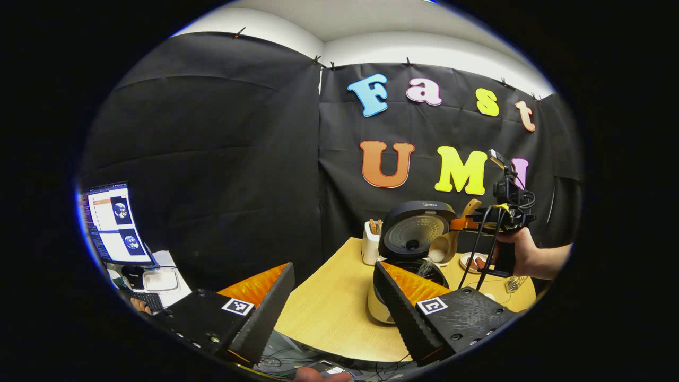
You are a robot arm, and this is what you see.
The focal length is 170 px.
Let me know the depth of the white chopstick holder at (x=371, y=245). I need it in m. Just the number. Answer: 0.65
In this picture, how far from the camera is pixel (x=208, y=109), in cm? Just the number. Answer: 45
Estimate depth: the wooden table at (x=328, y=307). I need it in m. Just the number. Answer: 0.41
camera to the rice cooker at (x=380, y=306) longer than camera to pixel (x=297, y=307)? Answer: no
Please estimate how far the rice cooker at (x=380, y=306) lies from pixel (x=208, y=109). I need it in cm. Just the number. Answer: 95
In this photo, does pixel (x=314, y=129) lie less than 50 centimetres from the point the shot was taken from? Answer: no
